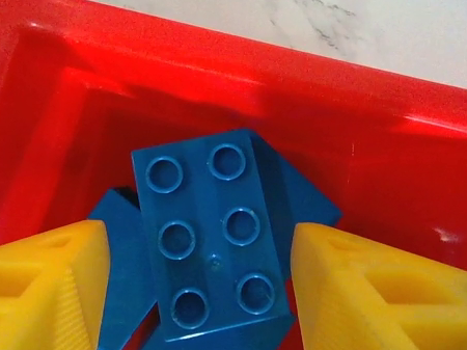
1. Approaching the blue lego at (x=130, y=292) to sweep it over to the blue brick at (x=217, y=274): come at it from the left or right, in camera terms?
Left.
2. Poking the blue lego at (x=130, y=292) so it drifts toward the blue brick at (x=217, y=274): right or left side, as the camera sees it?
Left.
